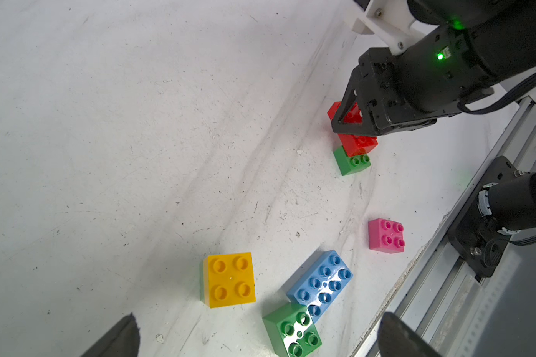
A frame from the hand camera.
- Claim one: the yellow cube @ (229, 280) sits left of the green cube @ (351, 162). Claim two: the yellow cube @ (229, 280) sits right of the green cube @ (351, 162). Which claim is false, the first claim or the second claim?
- the second claim
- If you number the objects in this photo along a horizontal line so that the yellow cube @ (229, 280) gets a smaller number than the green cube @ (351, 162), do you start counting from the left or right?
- left
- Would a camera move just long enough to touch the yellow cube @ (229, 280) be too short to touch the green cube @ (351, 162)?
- yes
